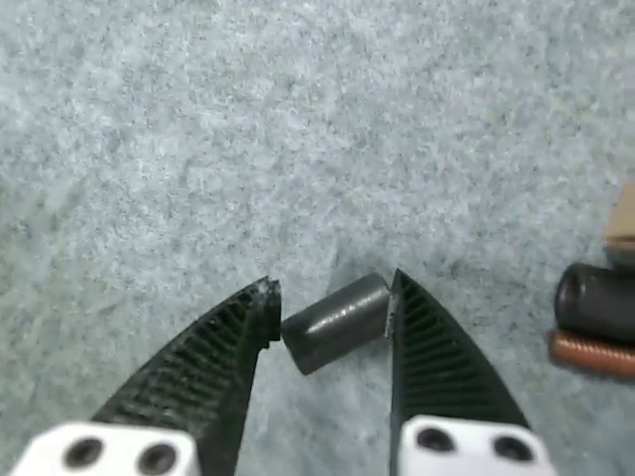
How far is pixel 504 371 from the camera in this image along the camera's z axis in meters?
0.124

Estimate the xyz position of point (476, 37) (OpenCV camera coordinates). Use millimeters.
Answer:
(46, -54, 126)

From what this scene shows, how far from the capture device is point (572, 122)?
12.0 centimetres

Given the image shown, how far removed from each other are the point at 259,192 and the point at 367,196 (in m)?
0.033

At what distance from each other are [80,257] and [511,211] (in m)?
0.133

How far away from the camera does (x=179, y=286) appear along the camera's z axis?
0.141m

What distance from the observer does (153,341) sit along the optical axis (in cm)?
14.2

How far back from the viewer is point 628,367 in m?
0.112

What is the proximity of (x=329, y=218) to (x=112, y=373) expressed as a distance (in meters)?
0.086

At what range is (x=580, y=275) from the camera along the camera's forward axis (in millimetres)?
115

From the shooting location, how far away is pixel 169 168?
14.3 cm

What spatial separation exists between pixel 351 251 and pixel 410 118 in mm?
42

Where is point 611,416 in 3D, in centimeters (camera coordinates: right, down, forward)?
(7.9, 4.9, 11.8)

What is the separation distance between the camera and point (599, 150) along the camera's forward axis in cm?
11.9

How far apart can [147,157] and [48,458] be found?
3.77 inches

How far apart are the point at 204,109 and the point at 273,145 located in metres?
0.025

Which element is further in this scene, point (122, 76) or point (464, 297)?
point (122, 76)

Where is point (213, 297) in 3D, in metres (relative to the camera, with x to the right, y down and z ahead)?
(-0.030, 0.021, 0.139)

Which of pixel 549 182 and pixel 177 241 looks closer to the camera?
pixel 549 182

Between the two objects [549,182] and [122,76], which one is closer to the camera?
[549,182]

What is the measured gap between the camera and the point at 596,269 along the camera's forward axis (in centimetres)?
11.5
